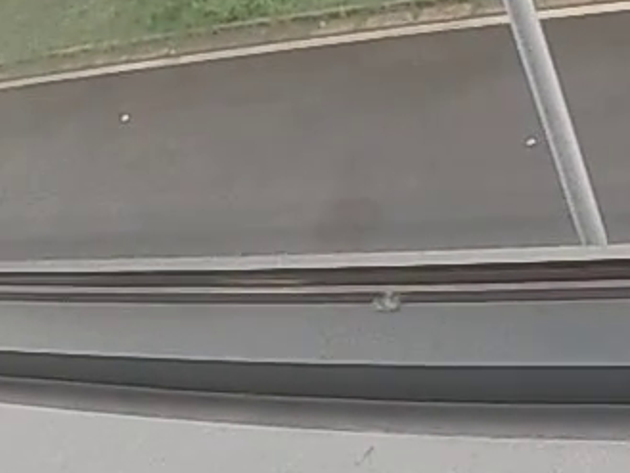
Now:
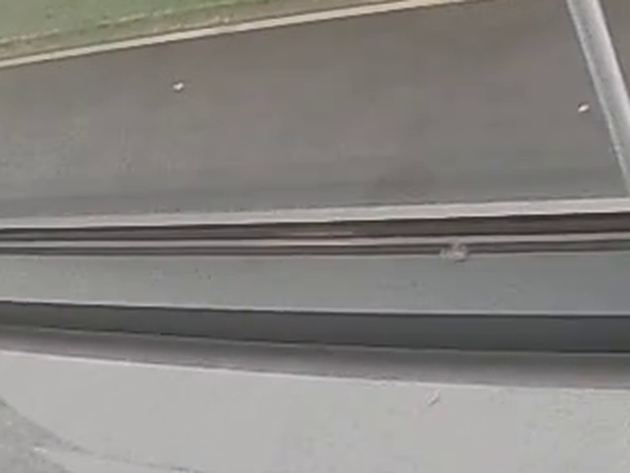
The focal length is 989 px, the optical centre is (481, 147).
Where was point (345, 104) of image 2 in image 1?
[285, 144]
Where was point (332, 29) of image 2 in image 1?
[272, 68]
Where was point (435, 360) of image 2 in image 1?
[374, 405]
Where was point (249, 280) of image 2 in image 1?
[187, 322]
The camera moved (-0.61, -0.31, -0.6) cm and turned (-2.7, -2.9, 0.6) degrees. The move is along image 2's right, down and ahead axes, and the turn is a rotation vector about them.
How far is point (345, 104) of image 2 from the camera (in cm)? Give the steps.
Match in image 1: (285, 144)
Lens distortion: small
Corrected for the turn = (285, 144) rotated by (2.7, 2.9, -0.6) degrees = (336, 99)
Parallax in x = 336 − 345 = -9 px, too small to triangulate
Estimated depth ≈ 70.4 cm
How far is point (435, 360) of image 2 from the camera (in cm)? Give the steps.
Match in image 1: (374, 405)
Lens distortion: small
Corrected for the turn = (374, 405) rotated by (2.7, 2.9, -0.6) degrees = (428, 356)
Parallax in x = 428 − 435 = -7 px, too small to triangulate
Estimated depth ≈ 73.8 cm
